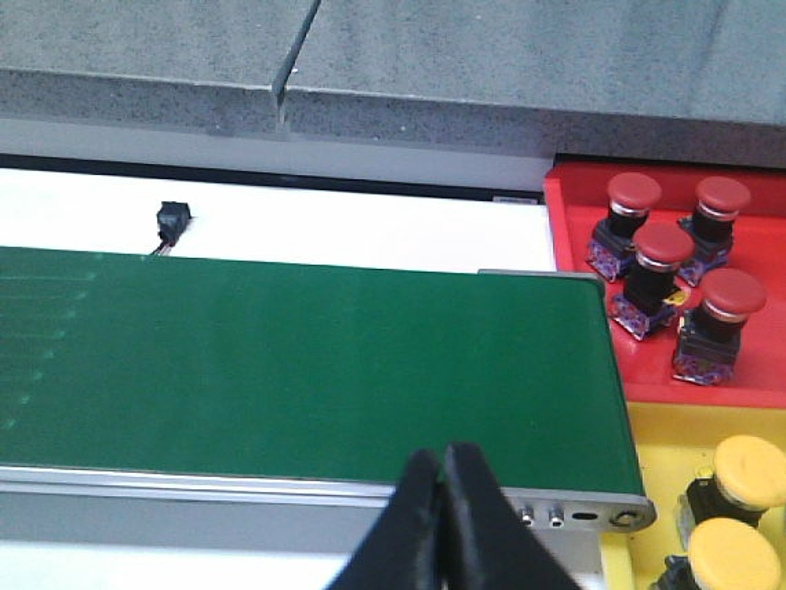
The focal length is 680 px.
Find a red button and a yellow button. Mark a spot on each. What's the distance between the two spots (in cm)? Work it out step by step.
Red button: pixel (636, 192), depth ≈ 47.5 cm
Yellow button: pixel (737, 565), depth ≈ 28.5 cm
Offset across the image ≈ 19.0 cm
Depth offset = 47.5 - 28.5 = 19.0 cm
Distance = sqrt(offset across the image^2 + depth offset^2) = sqrt(19.0^2 + 19.0^2) = 26.9 cm
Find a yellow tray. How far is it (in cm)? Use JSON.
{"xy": [676, 434], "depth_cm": 41.4}
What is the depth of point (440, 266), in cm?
52.7
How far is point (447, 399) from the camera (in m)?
0.349
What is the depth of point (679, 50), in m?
0.605
